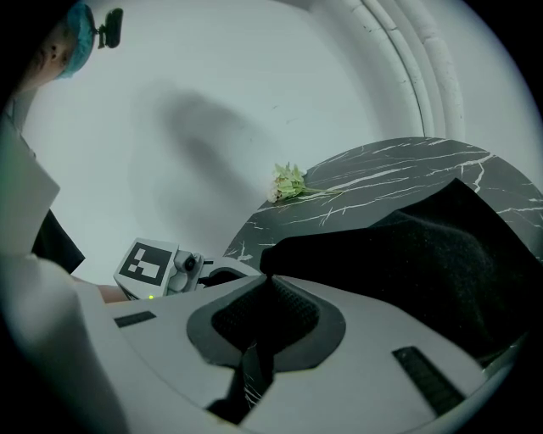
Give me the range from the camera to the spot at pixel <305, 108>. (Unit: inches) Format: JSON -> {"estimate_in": 17.2}
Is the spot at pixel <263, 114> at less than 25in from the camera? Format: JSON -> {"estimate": true}
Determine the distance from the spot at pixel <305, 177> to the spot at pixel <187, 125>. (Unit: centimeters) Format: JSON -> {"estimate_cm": 47.4}
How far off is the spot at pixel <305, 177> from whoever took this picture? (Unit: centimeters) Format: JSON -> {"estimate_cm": 47.3}
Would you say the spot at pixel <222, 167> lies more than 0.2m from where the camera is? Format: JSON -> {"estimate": true}
